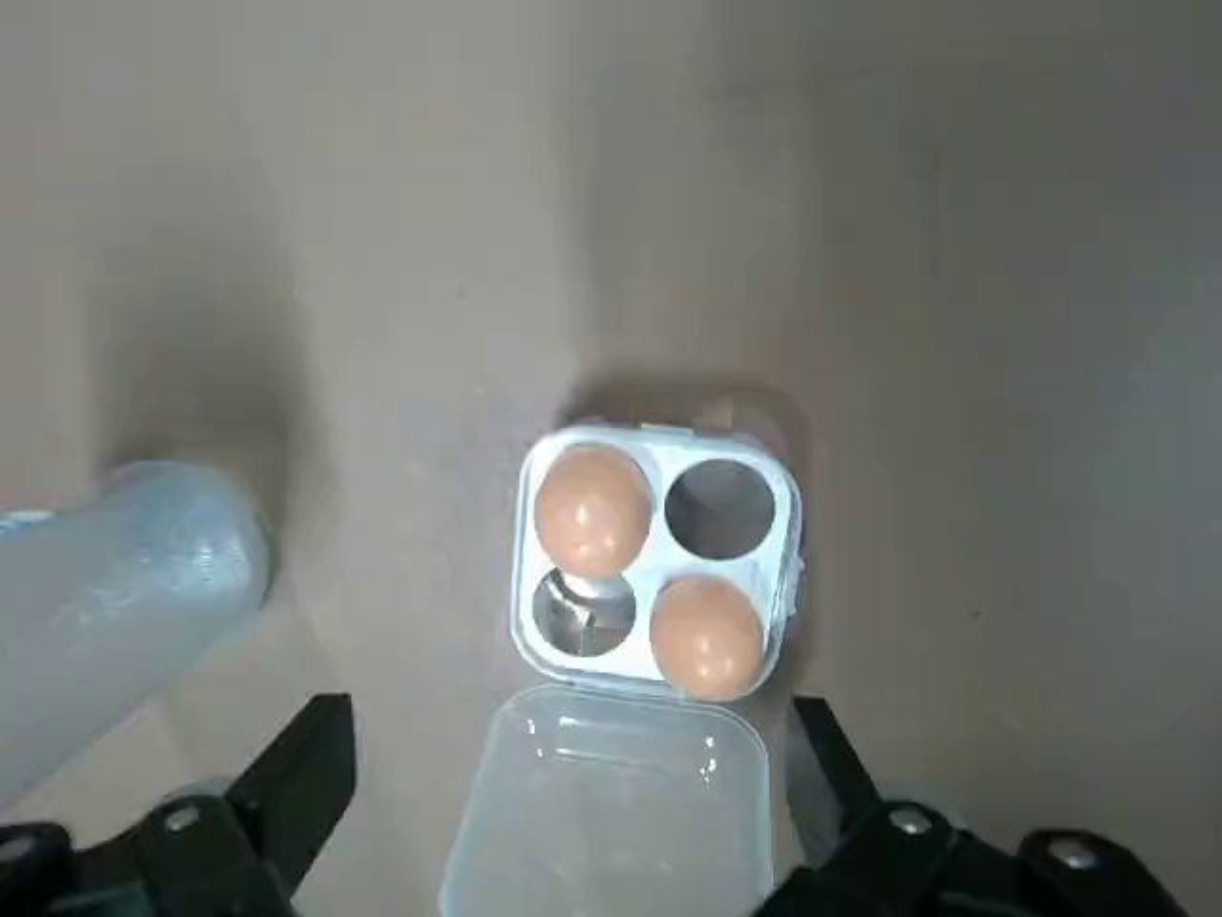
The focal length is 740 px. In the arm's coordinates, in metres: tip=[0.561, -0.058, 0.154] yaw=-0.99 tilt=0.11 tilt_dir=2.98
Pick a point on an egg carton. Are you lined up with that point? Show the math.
Egg carton: pixel (579, 654)
Going straight down, the gripper lands at: (616, 560)
Error right in the image ≈ -0.017 m
Error up in the image ≈ -0.048 m
Image right, in the arm's axes = (cos(yaw), sin(yaw)) = (cos(-0.99), sin(-0.99)) = (0.549, -0.836)
Image up, in the arm's axes = (-sin(yaw), cos(yaw)) = (0.836, 0.549)
Move = error right × image right + error up × image up = -0.017 × (0.549, -0.836) + (-0.048) × (0.836, 0.549) = (-0.049, -0.012) m
Target = tip + move = (0.561, -0.058) + (-0.049, -0.012) = (0.512, -0.070) m
Length of the move = √((-0.049)² + (-0.012)²) = 0.050 m
Lined up (within 0.02 m)? 0.050 ≥ 0.02, so no
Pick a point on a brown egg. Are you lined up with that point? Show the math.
Brown egg: pixel (592, 501)
Going straight down, the gripper lands at: (616, 560)
Error right in the image ≈ -0.008 m
Error up in the image ≈ 0.020 m
Image right, in the arm's axes = (cos(yaw), sin(yaw)) = (cos(-0.99), sin(-0.99)) = (0.549, -0.836)
Image up, in the arm's axes = (-sin(yaw), cos(yaw)) = (0.836, 0.549)
Move = error right × image right + error up × image up = -0.008 × (0.549, -0.836) + 0.020 × (0.836, 0.549) = (0.012, 0.018) m
Target = tip + move = (0.561, -0.058) + (0.012, 0.018) = (0.573, -0.040) m
Length of the move = √(0.012² + 0.018²) = 0.022 m
Lined up (within 0.02 m)? 0.022 ≥ 0.02, so no
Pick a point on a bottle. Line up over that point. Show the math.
Bottle: pixel (121, 583)
Going straight down, the gripper lands at: (616, 560)
Error right in the image ≈ -0.170 m
Error up in the image ≈ -0.007 m
Image right, in the arm's axes = (cos(yaw), sin(yaw)) = (cos(-0.99), sin(-0.99)) = (0.549, -0.836)
Image up, in the arm's axes = (-sin(yaw), cos(yaw)) = (0.836, 0.549)
Move = error right × image right + error up × image up = -0.170 × (0.549, -0.836) + (-0.007) × (0.836, 0.549) = (-0.099, 0.138) m
Target = tip + move = (0.561, -0.058) + (-0.099, 0.138) = (0.462, 0.080) m
Length of the move = √((-0.099)² + 0.138²) = 0.170 m
Lined up before moving (within 0.02 m)? 0.170 ≥ 0.02, so no
